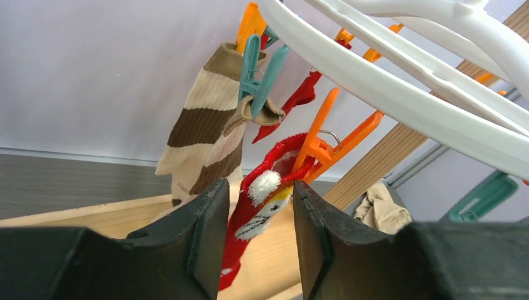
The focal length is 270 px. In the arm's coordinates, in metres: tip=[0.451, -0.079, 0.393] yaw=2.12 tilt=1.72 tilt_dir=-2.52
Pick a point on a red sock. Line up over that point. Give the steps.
Red sock: pixel (274, 182)
Where the gripper would land: below the image
Error right in the image: about 0.012 m
Error up in the image: about 0.008 m
Image right, in the arm's axes = (cos(yaw), sin(yaw)) = (cos(2.12), sin(2.12)) = (-0.522, 0.853)
Image up, in the arm's axes = (-sin(yaw), cos(yaw)) = (-0.853, -0.522)
Move = error right * image right + error up * image up = 0.012 * (-0.522, 0.853) + 0.008 * (-0.853, -0.522) = (-0.013, 0.006) m
Goal = tip + move = (0.451, -0.079) + (-0.013, 0.006) = (0.438, -0.073) m
Distance to move = sqrt((-0.013)^2 + 0.006^2) = 0.014 m
Lined up before the move (within 0.02 m)? 0.014 < 0.02, so yes
